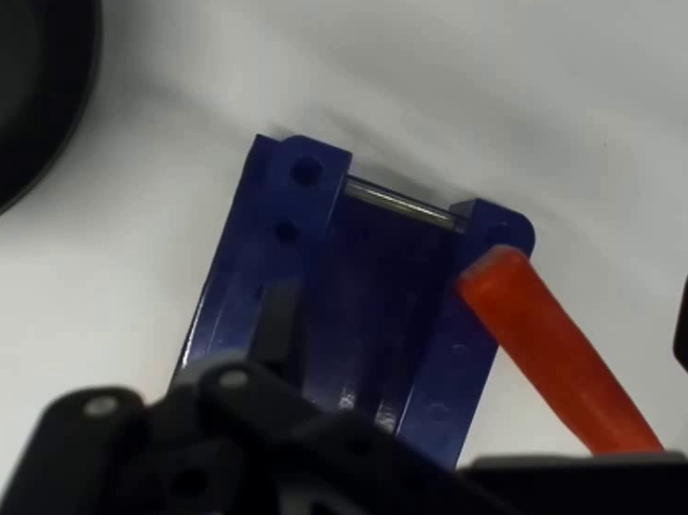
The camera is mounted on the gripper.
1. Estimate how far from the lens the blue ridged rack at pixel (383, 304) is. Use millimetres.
309
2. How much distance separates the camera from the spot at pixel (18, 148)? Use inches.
12.6
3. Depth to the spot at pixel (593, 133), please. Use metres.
0.346
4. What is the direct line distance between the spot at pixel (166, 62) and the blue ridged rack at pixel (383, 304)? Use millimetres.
165
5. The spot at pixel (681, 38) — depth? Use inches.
13.6
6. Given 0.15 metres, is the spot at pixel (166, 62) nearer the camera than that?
No
